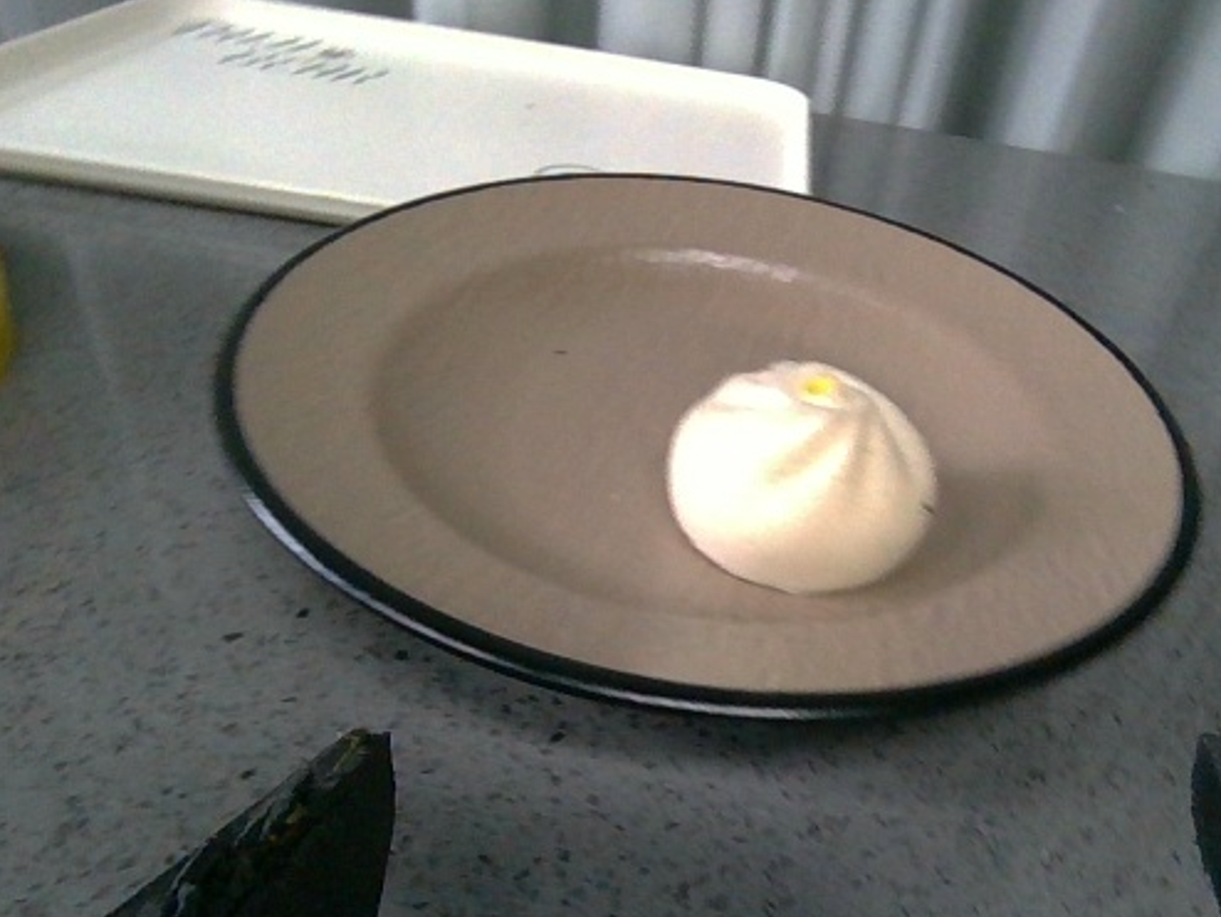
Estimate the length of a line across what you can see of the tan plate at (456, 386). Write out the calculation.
Actual size ≈ 20.6 cm
Edge pixels: (218, 381), (1193, 510)
Apparent size = sqrt((1193 - 218)^2 + (510 - 381)^2) = 983 px
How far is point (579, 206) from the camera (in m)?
0.300
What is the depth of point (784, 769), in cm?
20.0
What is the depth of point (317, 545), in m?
0.166
